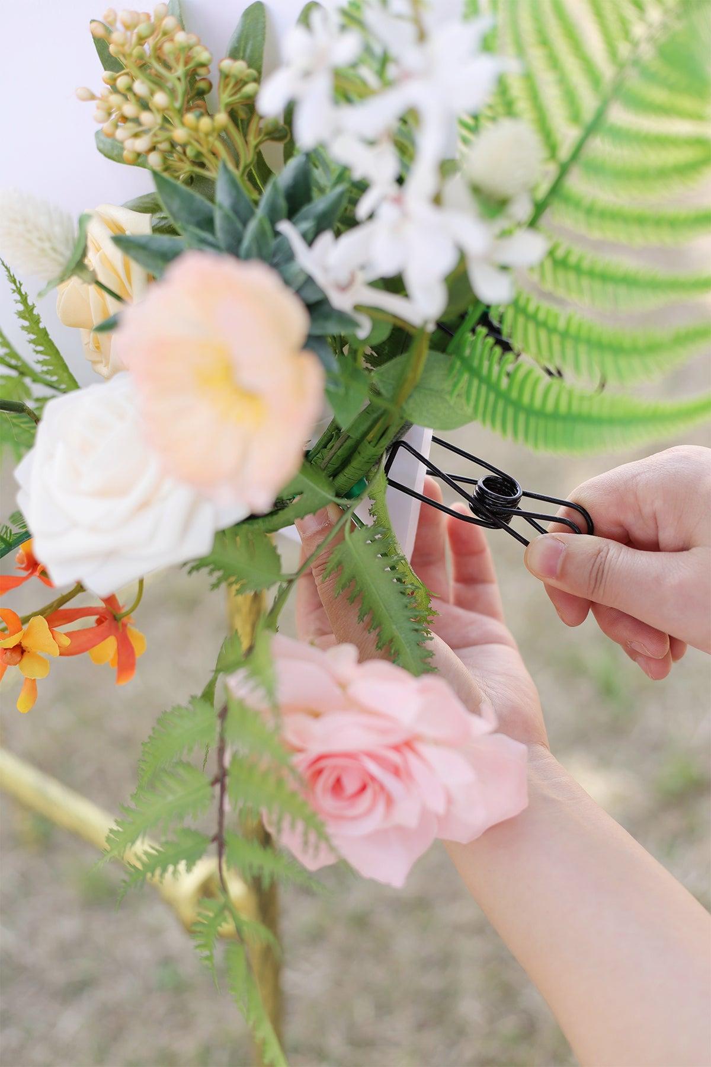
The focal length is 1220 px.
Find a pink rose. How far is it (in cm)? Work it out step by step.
Pixel: (388, 759)
Edges: (234, 676), (493, 825)
Apparent size = sqrt((493 - 234)^2 + (825 - 676)^2) = 299 px
True size ≈ 10.2 cm
Distance from the camera = focal length * true size / apparent size = 1220 * 10.2 / 299 = 41.6 cm
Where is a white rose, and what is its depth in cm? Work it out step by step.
Pixel: (109, 495)
Edges: (45, 408), (162, 565)
Apparent size = sqrt((162 - 45)^2 + (565 - 408)^2) = 196 px
True size ≈ 6.3 cm
Distance from the camera = focal length * true size / apparent size = 1220 * 6.3 / 196 = 39.2 cm
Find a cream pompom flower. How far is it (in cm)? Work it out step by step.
Pixel: (224, 376)
Edges: (192, 252), (258, 510)
Apparent size = sqrt((258 - 192)^2 + (510 - 252)^2) = 266 px
True size ≈ 7.7 cm
Distance from the camera = focal length * true size / apparent size = 1220 * 7.7 / 266 = 35.3 cm
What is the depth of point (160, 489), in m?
0.380
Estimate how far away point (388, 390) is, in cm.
44.5
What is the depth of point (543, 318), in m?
0.401
